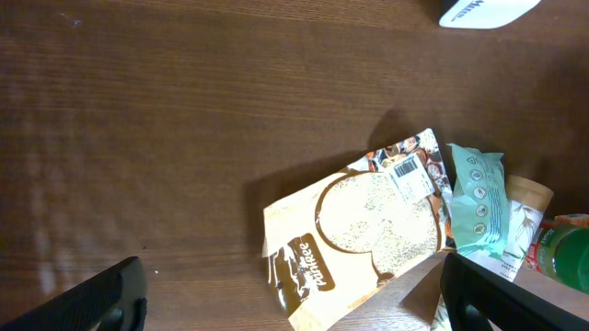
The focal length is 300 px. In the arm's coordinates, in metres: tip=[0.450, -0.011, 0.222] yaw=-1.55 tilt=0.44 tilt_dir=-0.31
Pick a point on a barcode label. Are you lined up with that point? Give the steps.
Barcode label: pixel (408, 165)
Where the gripper would land: (261, 189)
Error right in the image ≈ 0.161 m
Error up in the image ≈ 0.026 m
Image right, in the arm's axes = (cos(yaw), sin(yaw)) = (cos(-1.55), sin(-1.55)) = (0.021, -1.000)
Image up, in the arm's axes = (-sin(yaw), cos(yaw)) = (1.000, 0.021)
Move = error right × image right + error up × image up = 0.161 × (0.021, -1.000) + 0.026 × (1.000, 0.021) = (0.029, -0.160) m
Target = tip + move = (0.450, -0.011) + (0.029, -0.160) = (0.479, -0.171) m
Distance to move = √(0.029² + (-0.160)²) = 0.163 m
Lined up (within 0.02 m)? 0.163 ≥ 0.02, so no
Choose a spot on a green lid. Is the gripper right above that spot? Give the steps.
Green lid: pixel (571, 257)
Where the gripper would land: (261, 189)
Error right in the image ≈ 0.310 m
Error up in the image ≈ -0.065 m
Image right, in the arm's axes = (cos(yaw), sin(yaw)) = (cos(-1.55), sin(-1.55)) = (0.021, -1.000)
Image up, in the arm's axes = (-sin(yaw), cos(yaw)) = (1.000, 0.021)
Move = error right × image right + error up × image up = 0.310 × (0.021, -1.000) + (-0.065) × (1.000, 0.021) = (-0.058, -0.311) m
Target = tip + move = (0.450, -0.011) + (-0.058, -0.311) = (0.392, -0.322) m
Distance to move = √((-0.058)² + (-0.311)²) = 0.316 m
Lined up (within 0.02 m)? 0.316 ≥ 0.02, so no
